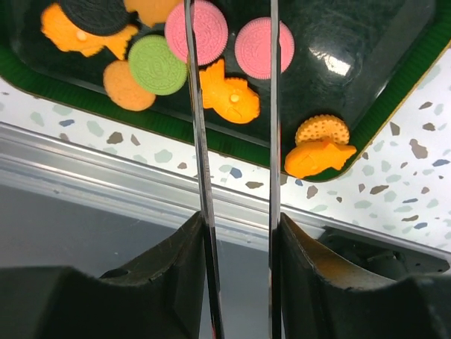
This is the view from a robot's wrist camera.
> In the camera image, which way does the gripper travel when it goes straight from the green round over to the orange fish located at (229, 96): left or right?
right
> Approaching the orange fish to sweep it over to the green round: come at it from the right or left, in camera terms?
right
